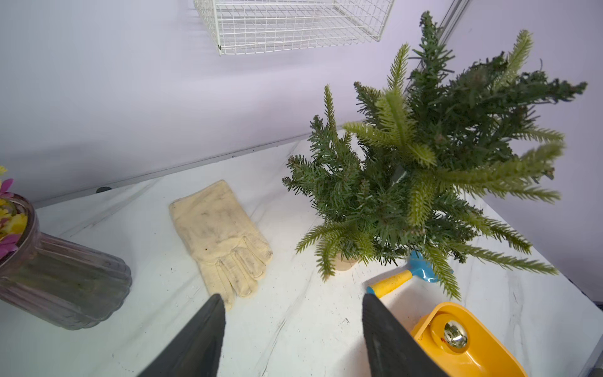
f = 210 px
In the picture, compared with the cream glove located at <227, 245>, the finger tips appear lower.
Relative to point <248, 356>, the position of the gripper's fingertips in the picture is higher.
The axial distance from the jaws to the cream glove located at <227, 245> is 10.6 inches.
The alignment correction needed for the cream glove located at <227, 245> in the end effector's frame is 5.6 inches to the left and 8.2 inches down.
